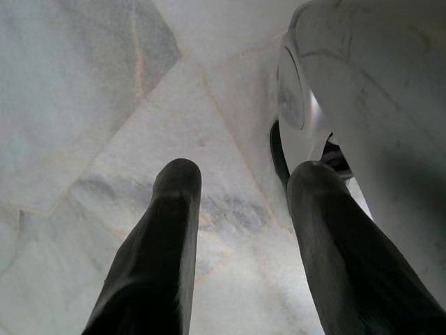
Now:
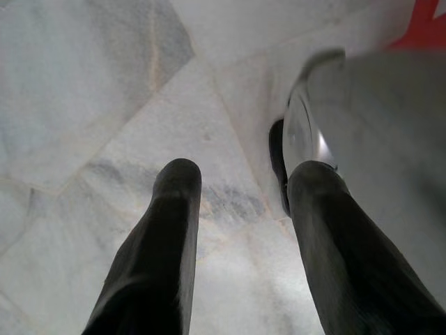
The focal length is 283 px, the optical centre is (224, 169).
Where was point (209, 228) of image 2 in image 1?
[211, 241]
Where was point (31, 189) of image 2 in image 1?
[20, 211]
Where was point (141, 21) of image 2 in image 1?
[121, 24]
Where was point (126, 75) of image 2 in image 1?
[110, 83]
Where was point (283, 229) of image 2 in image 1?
[291, 238]
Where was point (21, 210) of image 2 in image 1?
[11, 234]
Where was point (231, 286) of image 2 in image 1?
[239, 302]
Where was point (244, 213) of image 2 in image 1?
[248, 222]
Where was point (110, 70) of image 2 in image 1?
[93, 79]
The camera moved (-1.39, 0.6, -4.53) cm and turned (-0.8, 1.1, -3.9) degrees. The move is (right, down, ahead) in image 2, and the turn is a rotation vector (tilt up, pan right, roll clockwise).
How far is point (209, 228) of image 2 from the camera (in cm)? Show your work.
Match in image 1: (211, 241)
Lens distortion: small
With the camera's turn undone = (211, 241) rotated by (0.8, -1.1, 3.9) degrees = (201, 236)
Shift in x = 201 − 209 = -8 px, too small to triangulate
Estimated depth ≈ 60.6 cm
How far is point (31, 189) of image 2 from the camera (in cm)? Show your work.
Match in image 1: (20, 211)
Lens distortion: small
With the camera's turn undone = (20, 211) rotated by (0.8, -1.1, 3.9) degrees = (10, 193)
Shift in x = 10 − 31 = -21 px
Pixels from centre = 10 − 224 = -214 px
Depth = (focal length × move right − pixels from centre × move ahead) ÷ shift = (283 × (-1.39) − (-214) × (-4.53)) ÷ (-21) = (-393.37 − 969.42) ÷ (-21) = -1362.79 ÷ (-21) = 64.9 cm
